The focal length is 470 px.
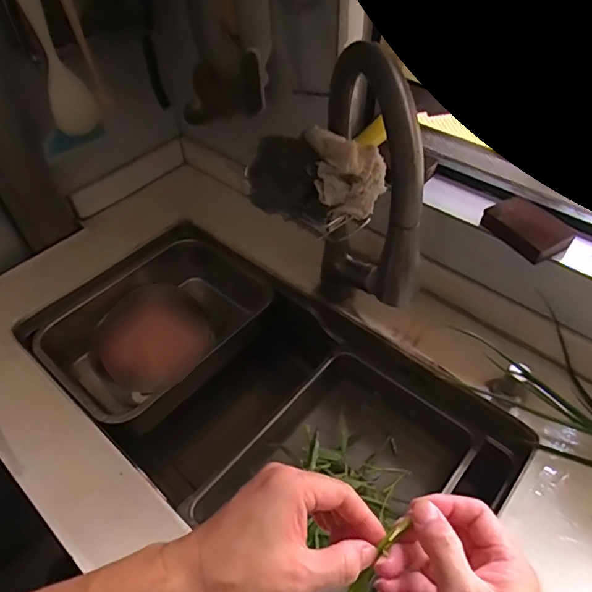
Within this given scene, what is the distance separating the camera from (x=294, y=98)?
732 mm

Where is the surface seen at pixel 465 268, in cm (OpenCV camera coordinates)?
(24.6, -4.0, 68.4)

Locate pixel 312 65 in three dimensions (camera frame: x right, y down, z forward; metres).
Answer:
(0.024, -0.339, 0.694)

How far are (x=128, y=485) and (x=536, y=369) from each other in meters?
0.552

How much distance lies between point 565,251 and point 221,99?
1.909ft

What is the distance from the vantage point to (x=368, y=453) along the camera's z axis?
0.700m

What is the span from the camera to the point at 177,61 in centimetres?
82.9

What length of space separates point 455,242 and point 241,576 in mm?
538

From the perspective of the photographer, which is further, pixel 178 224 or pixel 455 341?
pixel 178 224

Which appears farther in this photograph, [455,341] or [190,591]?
[455,341]

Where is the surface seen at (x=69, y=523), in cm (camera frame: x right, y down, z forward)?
(-26.4, 26.6, 54.9)

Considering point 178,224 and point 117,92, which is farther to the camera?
point 178,224

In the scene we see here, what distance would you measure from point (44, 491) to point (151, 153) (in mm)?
638

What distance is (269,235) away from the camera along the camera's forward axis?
0.967 meters

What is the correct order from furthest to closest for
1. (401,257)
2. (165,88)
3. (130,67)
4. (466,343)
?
(165,88) → (130,67) → (466,343) → (401,257)

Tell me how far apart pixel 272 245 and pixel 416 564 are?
73.0 cm

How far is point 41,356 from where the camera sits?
29.37 inches

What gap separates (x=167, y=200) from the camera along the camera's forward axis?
924mm

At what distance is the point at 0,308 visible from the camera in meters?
0.751

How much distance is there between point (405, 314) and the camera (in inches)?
28.12

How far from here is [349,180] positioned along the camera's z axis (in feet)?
1.633

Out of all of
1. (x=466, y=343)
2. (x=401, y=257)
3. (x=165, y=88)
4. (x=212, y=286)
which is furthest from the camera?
(x=212, y=286)

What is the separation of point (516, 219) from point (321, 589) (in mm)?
510
